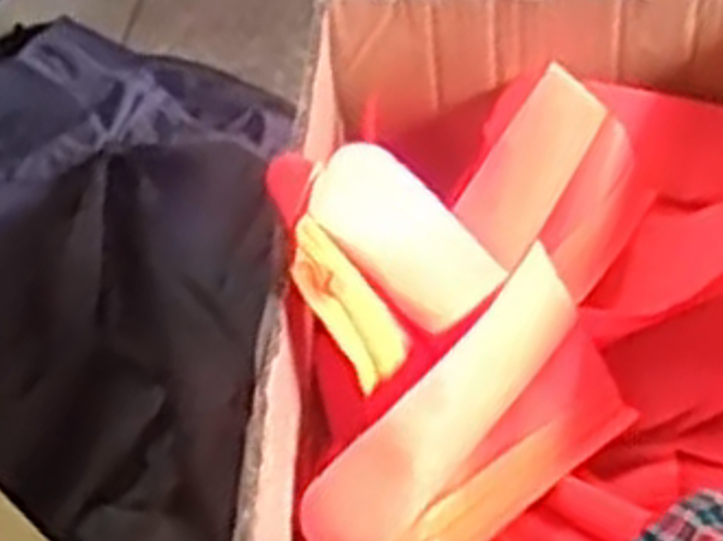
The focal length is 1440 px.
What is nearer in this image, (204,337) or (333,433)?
(333,433)

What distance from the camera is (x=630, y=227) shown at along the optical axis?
0.880 metres

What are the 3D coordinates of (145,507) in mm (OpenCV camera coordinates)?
(-167, 183, 1115)

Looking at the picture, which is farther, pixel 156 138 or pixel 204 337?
pixel 156 138

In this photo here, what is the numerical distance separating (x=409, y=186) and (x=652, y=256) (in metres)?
0.192

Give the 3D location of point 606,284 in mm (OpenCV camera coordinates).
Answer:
(147, 8, 855)

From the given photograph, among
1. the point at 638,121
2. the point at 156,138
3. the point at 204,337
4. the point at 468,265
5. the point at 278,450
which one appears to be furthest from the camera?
the point at 156,138

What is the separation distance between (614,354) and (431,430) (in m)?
0.130

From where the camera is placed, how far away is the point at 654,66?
893 millimetres

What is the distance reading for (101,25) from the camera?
4.924ft

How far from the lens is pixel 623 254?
2.862 ft

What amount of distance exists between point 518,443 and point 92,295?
50.3 cm

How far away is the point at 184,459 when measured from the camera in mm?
1160

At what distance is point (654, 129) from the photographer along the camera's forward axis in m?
0.886

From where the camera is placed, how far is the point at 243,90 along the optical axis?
139.7 centimetres

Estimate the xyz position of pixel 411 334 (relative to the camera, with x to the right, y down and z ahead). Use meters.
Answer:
(0.028, 0.036, 0.789)

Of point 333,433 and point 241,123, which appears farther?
point 241,123

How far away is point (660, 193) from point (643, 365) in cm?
11.6

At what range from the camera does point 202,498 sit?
114.3 cm

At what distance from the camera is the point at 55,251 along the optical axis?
1.201m

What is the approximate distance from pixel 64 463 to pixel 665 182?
0.570m

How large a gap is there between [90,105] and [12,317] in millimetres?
245

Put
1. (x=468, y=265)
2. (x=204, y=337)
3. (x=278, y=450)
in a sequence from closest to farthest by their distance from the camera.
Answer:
(x=278, y=450) < (x=468, y=265) < (x=204, y=337)
